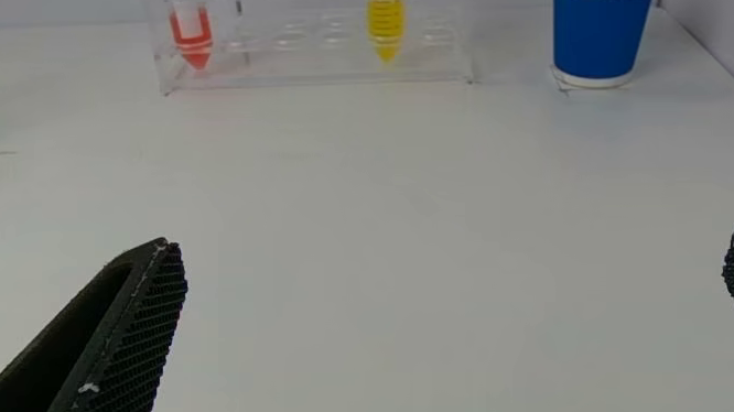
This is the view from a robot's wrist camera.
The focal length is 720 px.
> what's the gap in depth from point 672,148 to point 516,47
15.5 cm
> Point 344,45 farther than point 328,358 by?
23.9 cm
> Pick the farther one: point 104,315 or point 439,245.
point 439,245
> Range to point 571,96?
52.2 cm
